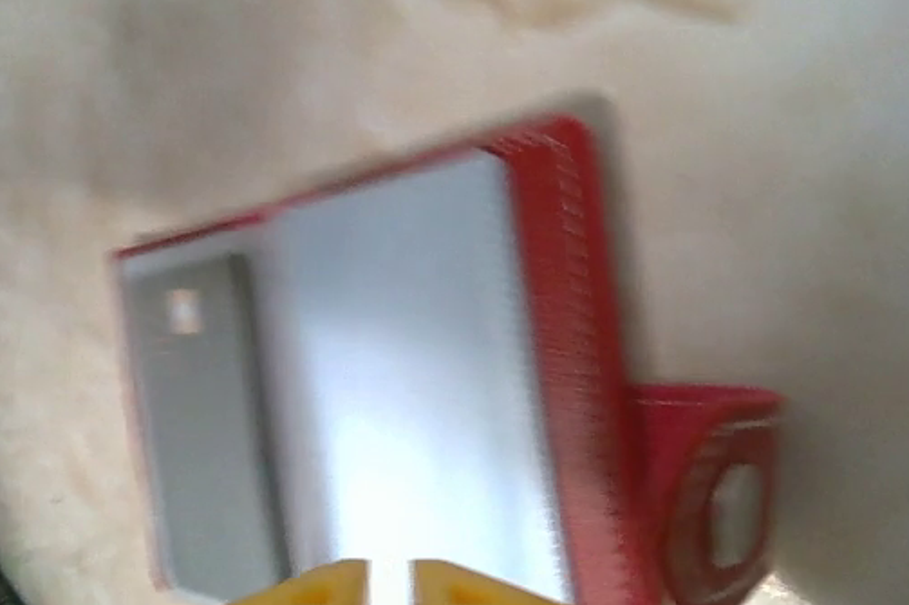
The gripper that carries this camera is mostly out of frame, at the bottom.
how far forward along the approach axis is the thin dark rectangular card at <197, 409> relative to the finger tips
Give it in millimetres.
about 85 mm
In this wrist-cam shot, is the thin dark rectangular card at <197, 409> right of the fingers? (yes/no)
no
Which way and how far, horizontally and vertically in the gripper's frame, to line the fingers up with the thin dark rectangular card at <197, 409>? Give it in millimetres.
48 mm to the left, then 25 mm down
